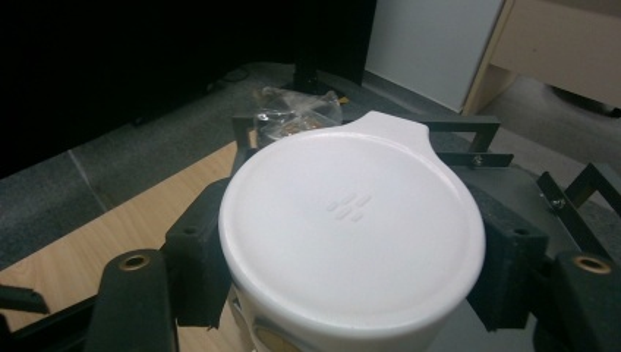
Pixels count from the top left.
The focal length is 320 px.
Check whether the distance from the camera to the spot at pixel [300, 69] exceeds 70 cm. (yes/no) Yes.
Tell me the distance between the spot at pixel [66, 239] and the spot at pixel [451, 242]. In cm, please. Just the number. 52.2
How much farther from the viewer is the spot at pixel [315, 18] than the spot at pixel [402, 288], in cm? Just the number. 137.9
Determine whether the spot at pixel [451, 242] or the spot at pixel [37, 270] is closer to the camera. spot at pixel [451, 242]
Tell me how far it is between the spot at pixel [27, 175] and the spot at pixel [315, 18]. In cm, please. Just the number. 142.4
